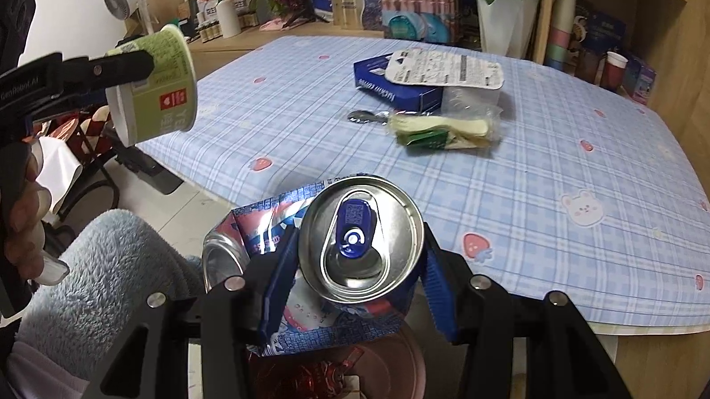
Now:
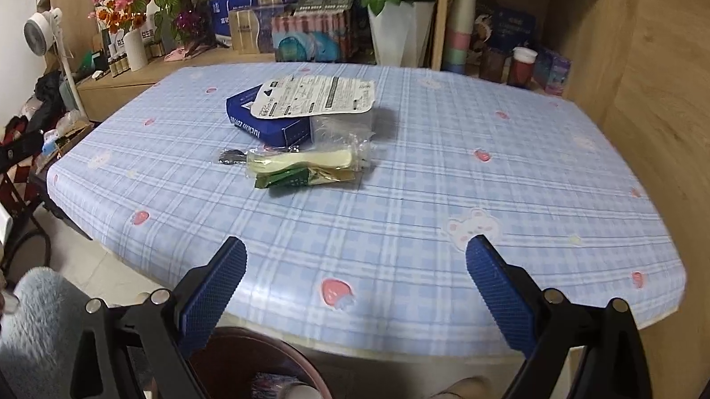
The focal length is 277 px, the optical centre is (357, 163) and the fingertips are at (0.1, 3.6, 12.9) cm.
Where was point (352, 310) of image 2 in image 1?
[489, 264]
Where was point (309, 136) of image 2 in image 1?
[440, 106]
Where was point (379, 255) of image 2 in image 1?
[511, 217]
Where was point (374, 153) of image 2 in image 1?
[499, 129]
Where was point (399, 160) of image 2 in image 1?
[520, 138]
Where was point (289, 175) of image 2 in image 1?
[430, 136]
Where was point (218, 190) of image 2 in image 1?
[351, 145]
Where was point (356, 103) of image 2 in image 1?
[488, 80]
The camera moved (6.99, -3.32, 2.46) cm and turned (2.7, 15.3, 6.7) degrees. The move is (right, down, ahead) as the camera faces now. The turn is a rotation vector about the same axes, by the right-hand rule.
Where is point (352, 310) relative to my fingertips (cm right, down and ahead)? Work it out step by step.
Match in image 1: (489, 264)
Lens distortion: too large to triangulate
Depth by eye ≈ 20.1 cm
Right of the camera ≈ -0.5 cm
Down from the camera ≈ 12.0 cm
From the fingertips = (right, down, depth) - fingertips = (-0.5, 12.0, 20.1) - (0.1, 3.6, 12.9) = (-0.6, 8.4, 7.2) cm
Between the fingers? no
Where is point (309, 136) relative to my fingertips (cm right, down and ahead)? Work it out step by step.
Match in image 1: (440, 106)
Lens distortion: too large to triangulate
Depth by eye ≈ 37.9 cm
Right of the camera ≈ -6.7 cm
Down from the camera ≈ -3.6 cm
From the fingertips = (right, down, depth) - fingertips = (-6.7, -3.6, 37.9) - (0.1, 3.6, 12.9) = (-6.8, -7.2, 25.0) cm
Between the fingers? no
